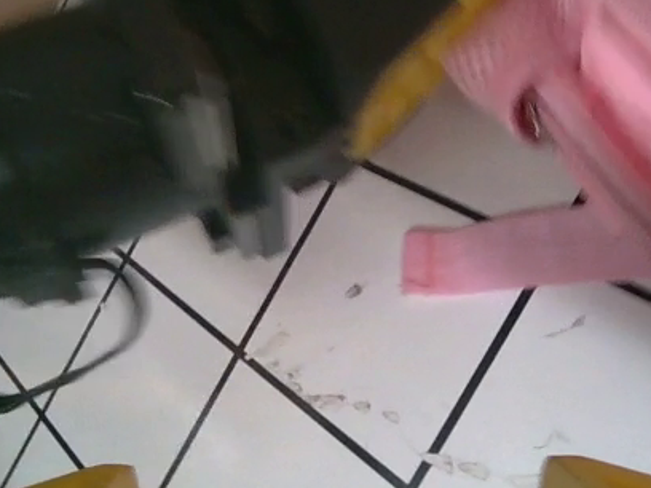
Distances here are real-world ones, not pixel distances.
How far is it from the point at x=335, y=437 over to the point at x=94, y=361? 15.6cm.
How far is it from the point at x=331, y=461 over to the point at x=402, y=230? 9.5cm.
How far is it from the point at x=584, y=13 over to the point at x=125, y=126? 11.2cm.
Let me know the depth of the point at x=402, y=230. 25.5cm.
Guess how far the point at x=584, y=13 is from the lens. 15.4cm.
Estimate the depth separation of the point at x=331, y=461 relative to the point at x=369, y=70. 11.0cm.
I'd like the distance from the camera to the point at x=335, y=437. 24.5cm.
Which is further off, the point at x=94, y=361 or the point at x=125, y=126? The point at x=94, y=361.
